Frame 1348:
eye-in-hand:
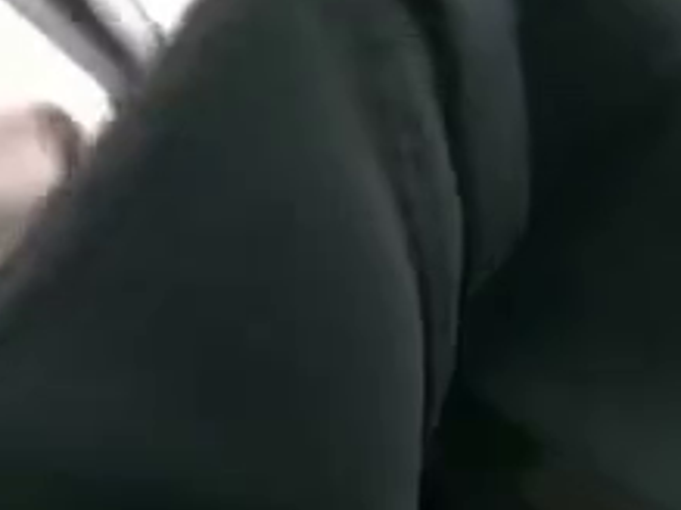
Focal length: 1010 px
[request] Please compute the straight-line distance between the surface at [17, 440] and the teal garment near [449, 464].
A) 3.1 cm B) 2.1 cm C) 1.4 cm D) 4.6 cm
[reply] A) 3.1 cm
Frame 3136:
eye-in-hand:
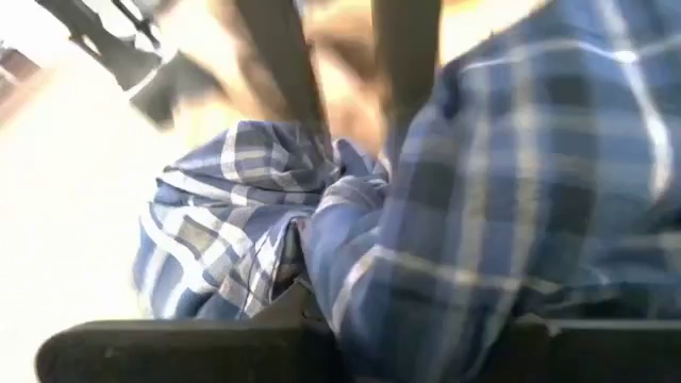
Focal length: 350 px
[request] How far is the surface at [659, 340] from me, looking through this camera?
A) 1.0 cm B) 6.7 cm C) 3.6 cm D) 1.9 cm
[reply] C) 3.6 cm
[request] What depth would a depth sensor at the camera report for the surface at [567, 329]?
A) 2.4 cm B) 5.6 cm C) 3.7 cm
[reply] C) 3.7 cm
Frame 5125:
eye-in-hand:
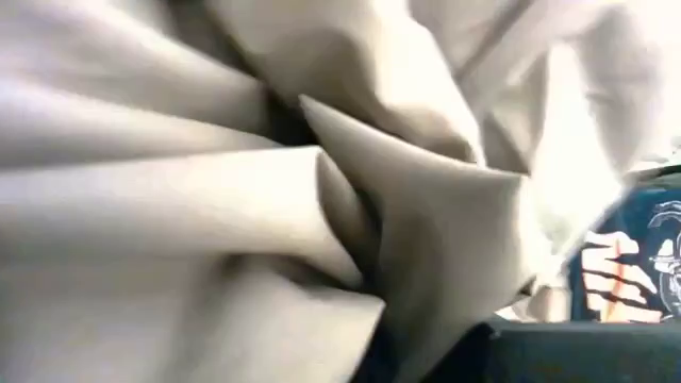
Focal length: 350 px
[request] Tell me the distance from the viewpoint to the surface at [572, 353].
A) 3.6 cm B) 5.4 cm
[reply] A) 3.6 cm
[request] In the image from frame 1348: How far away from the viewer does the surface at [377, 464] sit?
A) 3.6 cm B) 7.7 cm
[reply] B) 7.7 cm
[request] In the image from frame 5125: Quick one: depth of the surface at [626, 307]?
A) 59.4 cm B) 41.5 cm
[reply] A) 59.4 cm
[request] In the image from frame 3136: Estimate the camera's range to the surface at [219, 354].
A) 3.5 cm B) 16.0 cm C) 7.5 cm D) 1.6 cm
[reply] A) 3.5 cm
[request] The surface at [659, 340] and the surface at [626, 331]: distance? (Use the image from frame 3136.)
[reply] 0.4 cm
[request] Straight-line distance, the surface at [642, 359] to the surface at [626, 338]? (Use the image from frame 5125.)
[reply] 0.3 cm
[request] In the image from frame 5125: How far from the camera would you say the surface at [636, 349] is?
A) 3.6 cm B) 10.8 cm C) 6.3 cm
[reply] A) 3.6 cm
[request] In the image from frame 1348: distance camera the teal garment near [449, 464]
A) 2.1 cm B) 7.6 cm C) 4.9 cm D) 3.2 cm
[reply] B) 7.6 cm
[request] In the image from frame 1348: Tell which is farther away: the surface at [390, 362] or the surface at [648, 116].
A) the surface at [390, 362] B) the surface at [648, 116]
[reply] B) the surface at [648, 116]
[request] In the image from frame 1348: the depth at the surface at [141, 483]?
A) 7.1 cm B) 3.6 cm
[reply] A) 7.1 cm
